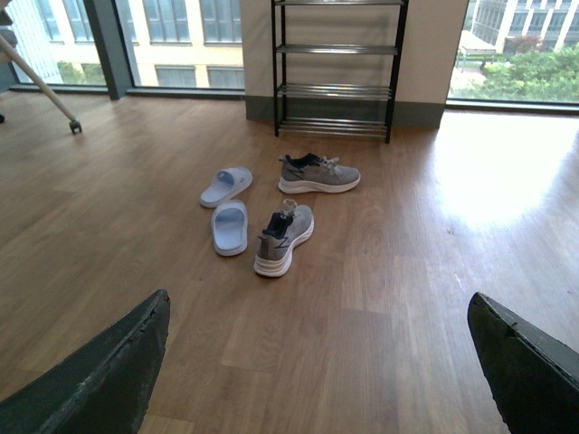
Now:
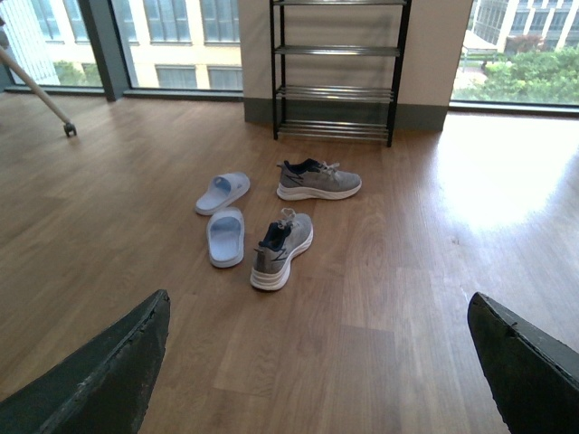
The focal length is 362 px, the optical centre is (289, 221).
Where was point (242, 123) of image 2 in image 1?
[244, 120]
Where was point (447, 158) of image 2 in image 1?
[447, 158]
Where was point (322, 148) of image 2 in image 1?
[322, 144]
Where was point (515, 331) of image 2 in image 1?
on the gripper
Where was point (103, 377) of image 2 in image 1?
on the gripper
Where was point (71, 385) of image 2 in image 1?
on the gripper
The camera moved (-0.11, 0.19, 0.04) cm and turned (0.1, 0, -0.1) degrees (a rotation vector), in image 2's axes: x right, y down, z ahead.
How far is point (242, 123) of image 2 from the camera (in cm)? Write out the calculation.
Same point in image 1: (244, 120)
Lens distortion: small
Corrected for the turn = (244, 120) rotated by (-0.1, 0, 0.1) degrees = (244, 121)
Disparity in x = 244 - 242 = 2 px, too small to triangulate
Depth ~ 180.2 cm
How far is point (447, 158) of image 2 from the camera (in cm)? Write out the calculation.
Same point in image 1: (447, 158)
Lens distortion: small
Corrected for the turn = (447, 158) rotated by (-0.1, 0, 0.1) degrees = (447, 159)
Disparity in y = 159 - 158 = 1 px, too small to triangulate
Depth ~ 144.7 cm
